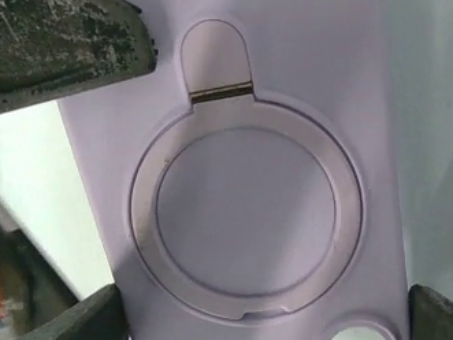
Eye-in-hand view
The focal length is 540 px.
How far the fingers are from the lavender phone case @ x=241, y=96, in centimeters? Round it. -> 6 centimeters
